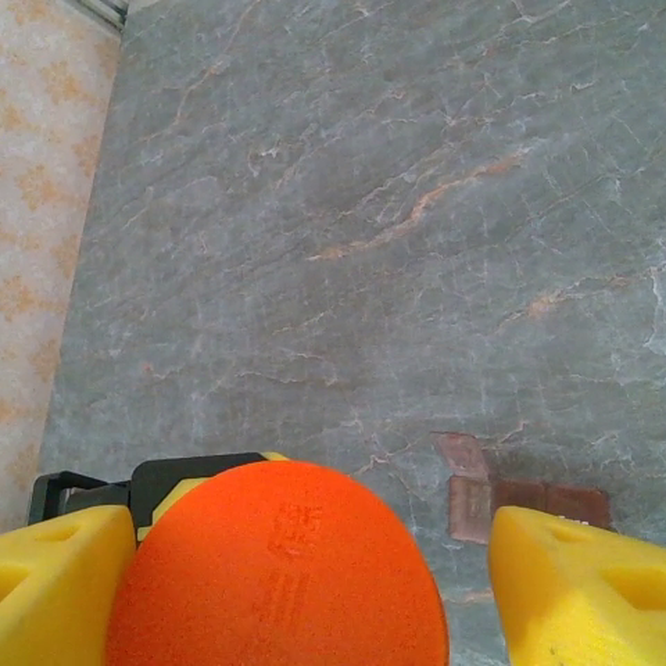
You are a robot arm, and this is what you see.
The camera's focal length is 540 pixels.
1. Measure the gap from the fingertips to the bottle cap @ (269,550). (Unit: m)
0.018 m away.
